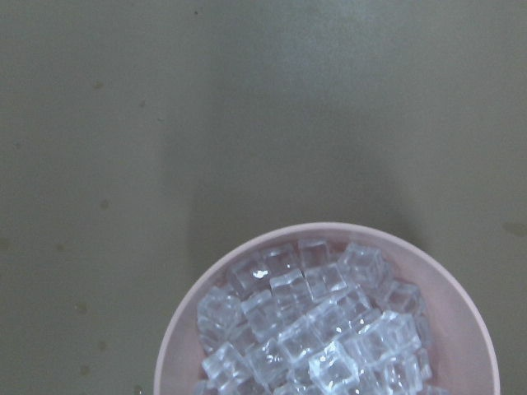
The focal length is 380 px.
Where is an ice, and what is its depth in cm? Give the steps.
Position in the image: (226, 368)
Opposite edges: (211, 382), (241, 357)
Span in pixels = √((241 - 211)² + (382 - 357)²) = 39 px
Physical span ≈ 2.6 cm
Distance from the camera = focal length · physical span / span in pixels = 380 · 2.6 / 39 = 25.3 cm
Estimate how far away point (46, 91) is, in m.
0.32
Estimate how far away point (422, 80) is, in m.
0.32
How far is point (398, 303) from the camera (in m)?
0.26
